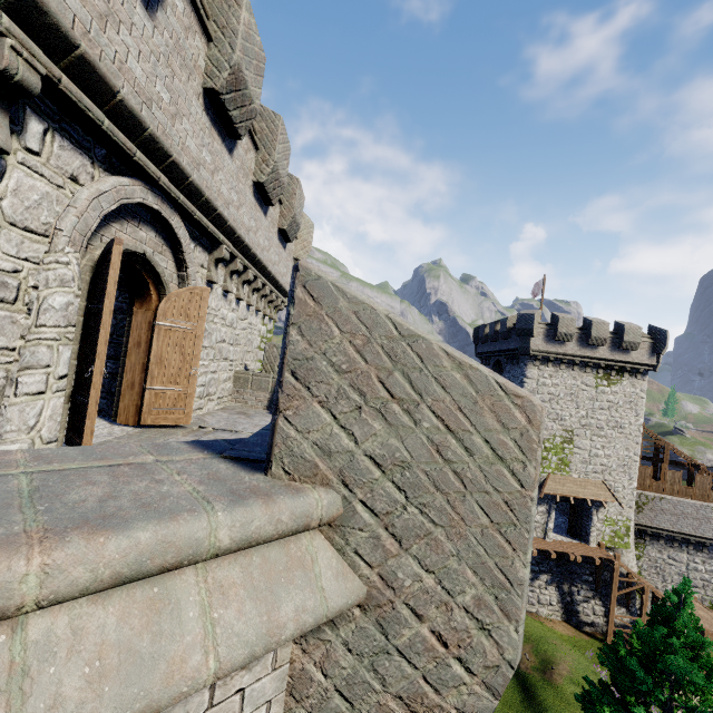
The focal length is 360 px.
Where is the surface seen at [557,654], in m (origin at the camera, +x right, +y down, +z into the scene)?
(12.75, 18.90, 22.61)

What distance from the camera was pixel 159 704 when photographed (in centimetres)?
98

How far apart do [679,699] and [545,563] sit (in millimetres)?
18108

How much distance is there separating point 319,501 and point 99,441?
17.1 ft

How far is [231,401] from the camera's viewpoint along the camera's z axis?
1067cm

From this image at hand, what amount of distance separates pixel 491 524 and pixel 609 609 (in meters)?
34.4

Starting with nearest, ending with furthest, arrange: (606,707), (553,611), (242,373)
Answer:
(242,373) < (606,707) < (553,611)

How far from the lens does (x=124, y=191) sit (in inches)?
189

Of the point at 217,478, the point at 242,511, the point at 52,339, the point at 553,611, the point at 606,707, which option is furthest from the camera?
the point at 553,611

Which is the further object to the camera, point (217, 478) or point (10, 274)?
point (10, 274)

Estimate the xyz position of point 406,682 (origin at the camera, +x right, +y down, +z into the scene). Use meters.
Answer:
(0.22, 1.42, 1.55)

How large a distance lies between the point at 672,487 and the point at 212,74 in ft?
132

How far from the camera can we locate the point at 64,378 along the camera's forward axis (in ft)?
13.3

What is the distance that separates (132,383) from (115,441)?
134cm

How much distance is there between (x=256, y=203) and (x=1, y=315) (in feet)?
23.4

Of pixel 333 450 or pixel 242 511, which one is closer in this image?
pixel 242 511

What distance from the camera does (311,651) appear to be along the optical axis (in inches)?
61.3

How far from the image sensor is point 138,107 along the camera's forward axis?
4.53 metres

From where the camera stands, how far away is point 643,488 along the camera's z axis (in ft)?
98.6

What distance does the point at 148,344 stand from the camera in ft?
20.8

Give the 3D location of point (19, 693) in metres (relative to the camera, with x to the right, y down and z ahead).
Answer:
(-0.78, 0.78, 0.83)

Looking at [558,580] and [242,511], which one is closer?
[242,511]

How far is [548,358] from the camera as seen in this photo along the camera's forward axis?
27797 millimetres
